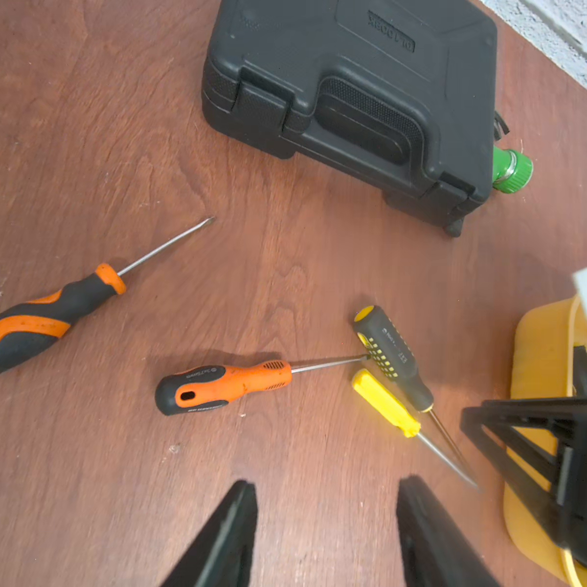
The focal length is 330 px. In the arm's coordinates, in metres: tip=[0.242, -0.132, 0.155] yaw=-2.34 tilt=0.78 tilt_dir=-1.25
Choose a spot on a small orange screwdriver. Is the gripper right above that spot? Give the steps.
Small orange screwdriver: at (205, 388)
Spot straight below the gripper: (242, 423)
Gap right in the picture ≈ -0.026 m
Gap up in the picture ≈ 0.024 m
Picture right, in the arm's axes = (cos(yaw), sin(yaw)) = (cos(-2.34), sin(-2.34)) = (-0.696, -0.718)
Picture up, in the arm's axes = (-sin(yaw), cos(yaw)) = (0.718, -0.696)
Move = gap right * picture right + gap up * picture up = -0.026 * (-0.696, -0.718) + 0.024 * (0.718, -0.696) = (0.035, 0.002) m
Goal = tip + move = (0.242, -0.132) + (0.035, 0.002) = (0.277, -0.130) m
Distance to move = sqrt(0.035^2 + 0.002^2) = 0.035 m
Lined up (within 0.02 m)? 0.035 >= 0.02, so no
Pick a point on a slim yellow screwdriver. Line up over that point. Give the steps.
Slim yellow screwdriver: at (378, 396)
Spot straight below the gripper: (242, 423)
Gap right in the picture ≈ 0.100 m
Gap up in the picture ≈ 0.015 m
Picture right, in the arm's axes = (cos(yaw), sin(yaw)) = (cos(-2.34), sin(-2.34)) = (-0.696, -0.718)
Picture up, in the arm's axes = (-sin(yaw), cos(yaw)) = (0.718, -0.696)
Move = gap right * picture right + gap up * picture up = 0.100 * (-0.696, -0.718) + 0.015 * (0.718, -0.696) = (-0.059, -0.082) m
Goal = tip + move = (0.242, -0.132) + (-0.059, -0.082) = (0.183, -0.214) m
Distance to move = sqrt((-0.059)^2 + (-0.082)^2) = 0.101 m
Lined up before the move (within 0.02 m)? 0.101 >= 0.02, so no
